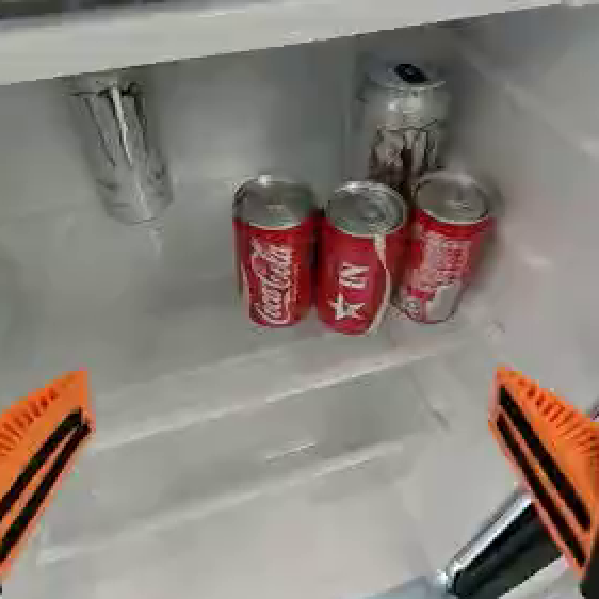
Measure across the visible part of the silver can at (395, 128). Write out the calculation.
True size ≈ 5.4 cm
Edge pixels: (364, 125), (444, 134)
Apparent size = sqrt((444 - 364)^2 + (134 - 125)^2) = 81 px
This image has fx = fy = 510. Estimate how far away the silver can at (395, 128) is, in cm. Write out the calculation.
Depth = focal length * true size / apparent size = 510 * 5.4 / 81 = 34.0 cm
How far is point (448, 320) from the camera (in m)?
0.370
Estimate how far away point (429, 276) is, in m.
0.336
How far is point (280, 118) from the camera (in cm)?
47.3
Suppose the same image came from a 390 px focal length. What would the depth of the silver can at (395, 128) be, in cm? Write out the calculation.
Depth = focal length * true size / apparent size = 390 * 5.4 / 81 = 26.0 cm
